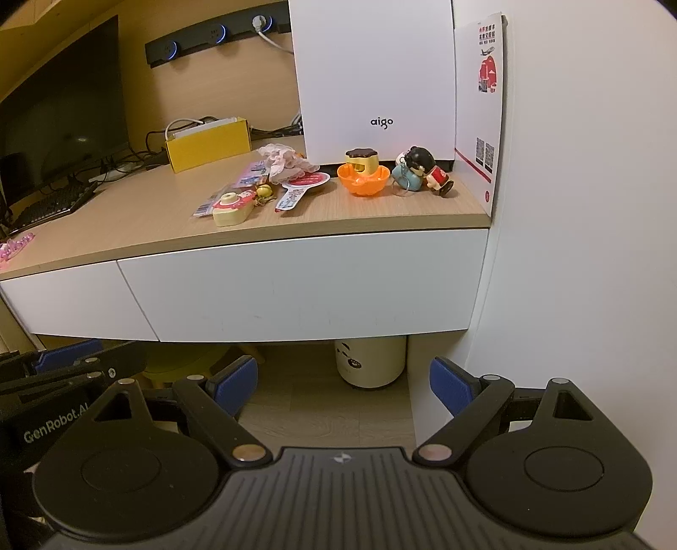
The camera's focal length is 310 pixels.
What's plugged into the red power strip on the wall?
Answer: The power strip is black, not red, and it has a white plug in it.
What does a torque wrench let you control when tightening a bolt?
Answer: The tightening torque applied
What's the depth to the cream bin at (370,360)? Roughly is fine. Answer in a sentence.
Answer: It's about 990 millimetres away.
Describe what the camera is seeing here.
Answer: A black gripper with blue pads faces a wood-topped desk with white drawer fronts, holding a monitor, a keyboard, a yellow box and some small toys and packets, with a white bin underneath.
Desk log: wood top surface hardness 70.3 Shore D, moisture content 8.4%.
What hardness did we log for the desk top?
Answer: 70.3 Shore D
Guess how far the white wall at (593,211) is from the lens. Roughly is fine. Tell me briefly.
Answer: Depth: 150 millimetres.
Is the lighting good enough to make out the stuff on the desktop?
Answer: Yes, the desktop is evenly lit and the items on it are easy to make out.
